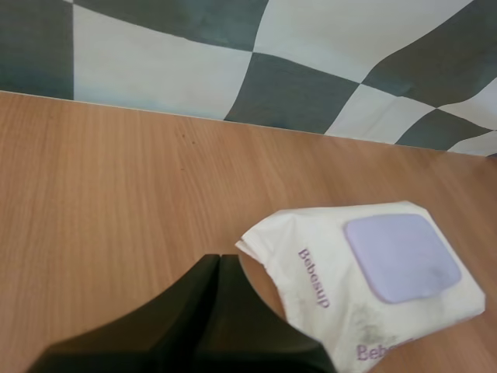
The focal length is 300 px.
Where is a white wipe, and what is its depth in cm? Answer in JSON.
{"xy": [300, 245], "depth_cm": 22.4}
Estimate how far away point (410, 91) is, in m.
0.39
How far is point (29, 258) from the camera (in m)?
0.20
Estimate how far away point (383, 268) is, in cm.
22.2
